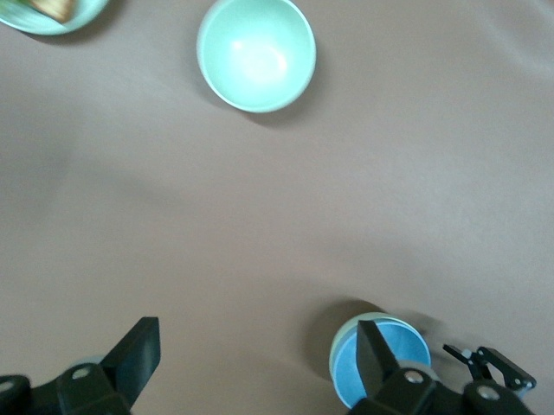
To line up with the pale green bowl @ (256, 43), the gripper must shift left.
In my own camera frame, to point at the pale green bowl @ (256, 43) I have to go up.
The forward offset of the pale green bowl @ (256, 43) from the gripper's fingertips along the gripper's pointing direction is 11.2 in.
